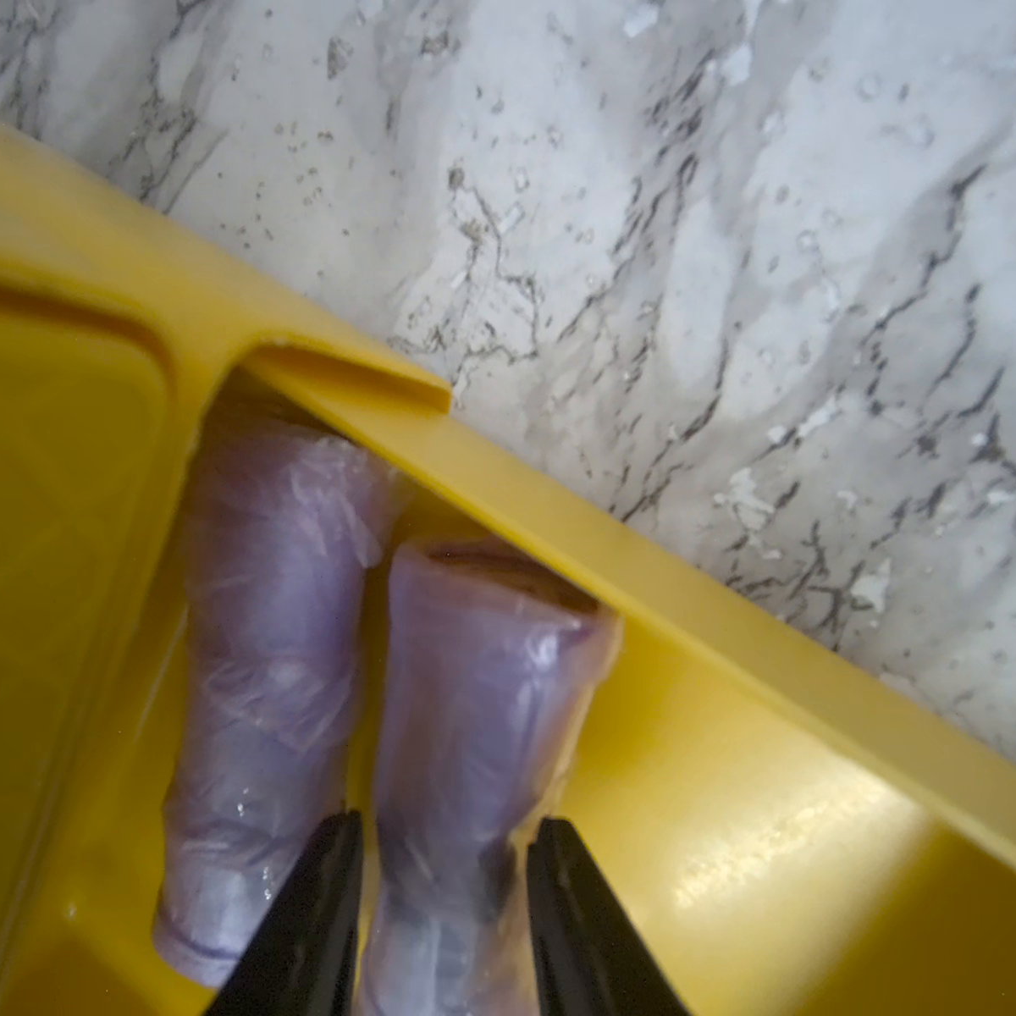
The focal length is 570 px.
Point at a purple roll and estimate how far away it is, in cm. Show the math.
Location: (290, 505)
Edges: (190, 692), (354, 721)
Apparent size = √((354 - 190)² + (721 - 692)²) = 167 px
Actual size ≈ 2.9 cm
Depth = focal length × actual size / apparent size = 570 × 2.9 / 167 = 9.9 cm
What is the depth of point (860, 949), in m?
0.11
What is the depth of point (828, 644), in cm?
10.6
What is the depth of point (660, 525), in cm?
11.3
